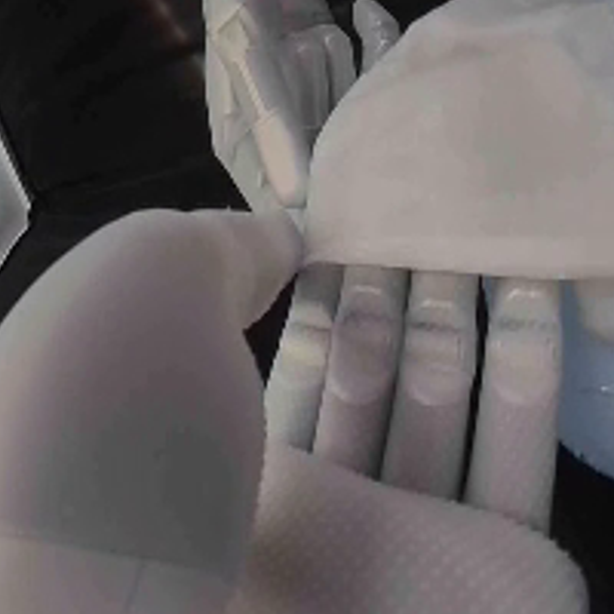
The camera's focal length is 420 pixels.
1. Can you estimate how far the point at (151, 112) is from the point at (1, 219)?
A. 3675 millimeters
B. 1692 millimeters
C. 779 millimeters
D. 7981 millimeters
C.
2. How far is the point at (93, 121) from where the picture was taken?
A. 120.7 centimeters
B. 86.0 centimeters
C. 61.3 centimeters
A.
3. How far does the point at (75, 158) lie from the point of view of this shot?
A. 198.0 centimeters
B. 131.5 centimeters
B.
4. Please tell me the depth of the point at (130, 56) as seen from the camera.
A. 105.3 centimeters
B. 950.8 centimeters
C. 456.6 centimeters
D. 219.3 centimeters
A.
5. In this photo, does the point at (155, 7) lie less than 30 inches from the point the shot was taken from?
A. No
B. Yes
A.
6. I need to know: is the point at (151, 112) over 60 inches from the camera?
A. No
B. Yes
A.
